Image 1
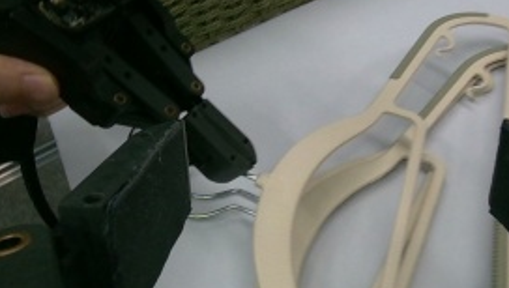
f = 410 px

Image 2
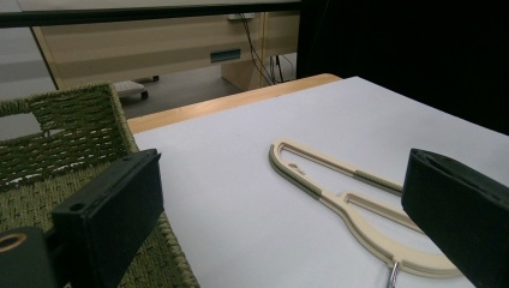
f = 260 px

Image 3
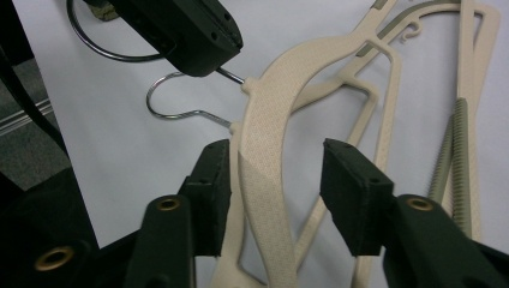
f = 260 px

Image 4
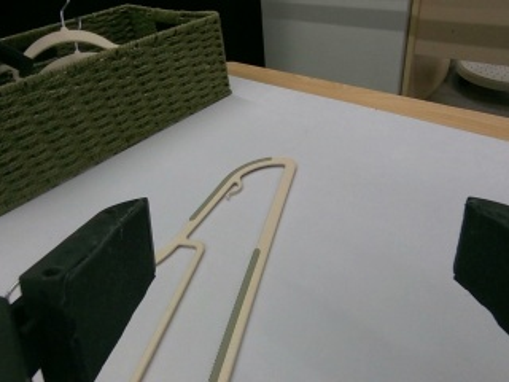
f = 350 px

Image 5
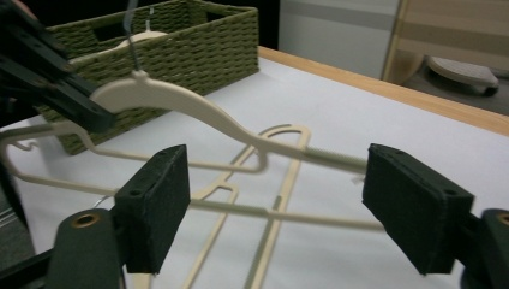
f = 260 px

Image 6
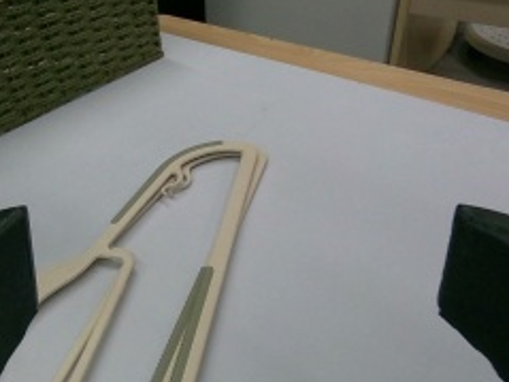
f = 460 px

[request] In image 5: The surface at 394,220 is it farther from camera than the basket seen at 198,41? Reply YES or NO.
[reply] NO
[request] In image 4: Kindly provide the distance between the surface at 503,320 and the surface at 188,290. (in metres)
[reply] 0.229
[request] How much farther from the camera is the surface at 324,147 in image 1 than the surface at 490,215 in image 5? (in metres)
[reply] 0.164
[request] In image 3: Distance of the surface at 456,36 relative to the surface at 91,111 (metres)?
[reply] 0.289
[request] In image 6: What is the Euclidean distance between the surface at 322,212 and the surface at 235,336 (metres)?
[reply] 0.115
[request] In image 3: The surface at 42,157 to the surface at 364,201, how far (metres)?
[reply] 1.268
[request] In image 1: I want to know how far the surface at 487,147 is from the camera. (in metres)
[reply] 0.235
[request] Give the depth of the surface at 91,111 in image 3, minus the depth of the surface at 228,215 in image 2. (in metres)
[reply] -0.127
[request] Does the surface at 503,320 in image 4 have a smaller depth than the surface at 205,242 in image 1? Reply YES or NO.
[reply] YES
